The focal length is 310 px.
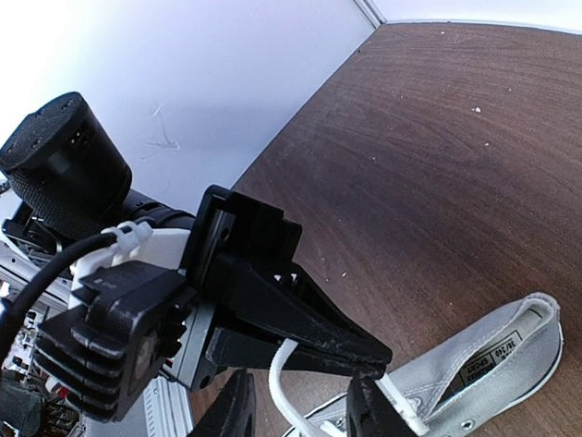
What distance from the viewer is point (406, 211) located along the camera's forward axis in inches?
11.95

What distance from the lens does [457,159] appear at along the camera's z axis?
0.287 m

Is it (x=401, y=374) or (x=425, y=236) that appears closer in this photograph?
(x=401, y=374)

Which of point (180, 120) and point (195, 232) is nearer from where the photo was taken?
point (195, 232)

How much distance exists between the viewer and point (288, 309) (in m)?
0.125

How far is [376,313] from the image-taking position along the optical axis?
0.881ft

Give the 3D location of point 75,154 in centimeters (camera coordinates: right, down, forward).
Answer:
(-10.3, -3.0, 12.3)

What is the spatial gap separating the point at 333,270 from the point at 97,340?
29.3 centimetres

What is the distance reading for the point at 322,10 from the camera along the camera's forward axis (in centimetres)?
57.2

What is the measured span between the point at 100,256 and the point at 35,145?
88 mm

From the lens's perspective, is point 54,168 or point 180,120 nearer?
point 54,168

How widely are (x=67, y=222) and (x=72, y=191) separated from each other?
0.86 inches

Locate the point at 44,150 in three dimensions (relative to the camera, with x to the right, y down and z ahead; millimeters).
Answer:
(-114, -31, 111)

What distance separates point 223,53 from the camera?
0.548m

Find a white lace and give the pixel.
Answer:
(276, 382)

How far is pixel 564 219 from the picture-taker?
0.181 m

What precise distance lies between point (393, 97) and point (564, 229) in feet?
0.994

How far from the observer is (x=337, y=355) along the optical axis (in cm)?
12.7
